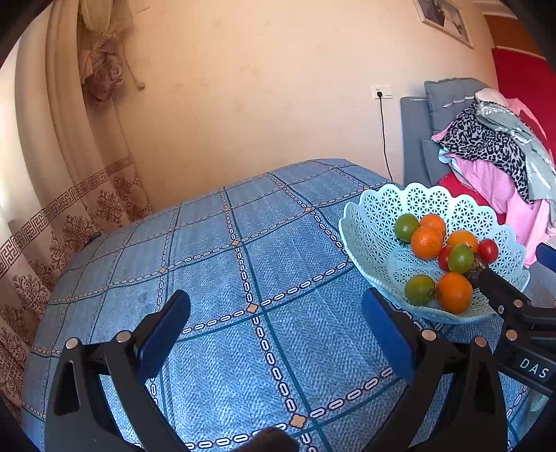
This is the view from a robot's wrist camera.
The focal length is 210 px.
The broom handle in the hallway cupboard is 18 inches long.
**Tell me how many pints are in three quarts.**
There are six pints in three quarts.

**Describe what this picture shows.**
A pale scalloped bowl of mixed fruit sits on a table with a blue checked cloth, with black gripper fingers in the foreground, a curtain on the left and a pile of clothes on the right.

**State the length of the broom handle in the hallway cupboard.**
18 inches

**distance from camera to the blue cloth near (215,277)? Answer in a sentence.**
The blue cloth near (215,277) sits about 0.269 m away.

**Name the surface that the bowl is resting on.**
It is resting on a table covered with a blue checked cloth.

